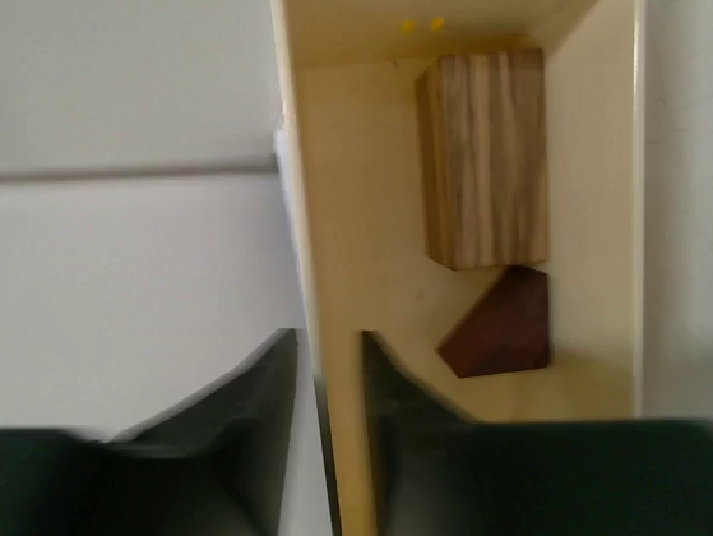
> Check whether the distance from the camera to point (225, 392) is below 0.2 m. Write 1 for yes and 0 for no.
1
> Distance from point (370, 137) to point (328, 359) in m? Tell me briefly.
distance from point (328, 359) to point (370, 137) is roughly 0.075 m
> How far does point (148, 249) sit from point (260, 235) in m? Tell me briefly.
Straight-line distance, point (260, 235) to point (148, 249): 0.120 m.
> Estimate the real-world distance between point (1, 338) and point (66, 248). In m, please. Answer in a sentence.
Point (66, 248) lies at a distance from point (1, 338) of about 0.103 m.
